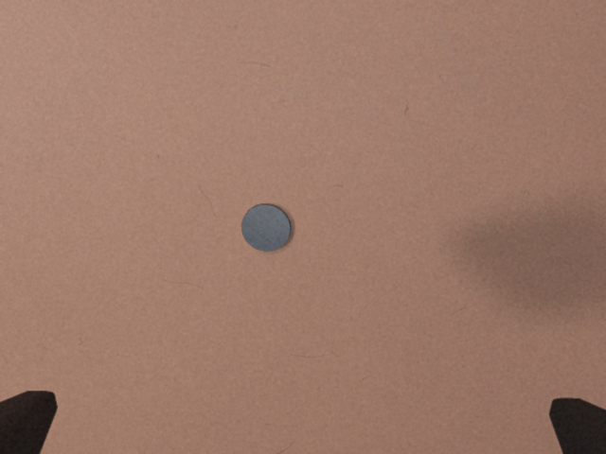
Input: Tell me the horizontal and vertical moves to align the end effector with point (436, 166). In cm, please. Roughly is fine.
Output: right: 5cm, up: 1cm
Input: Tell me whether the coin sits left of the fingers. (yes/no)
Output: yes
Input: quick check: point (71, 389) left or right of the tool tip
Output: left
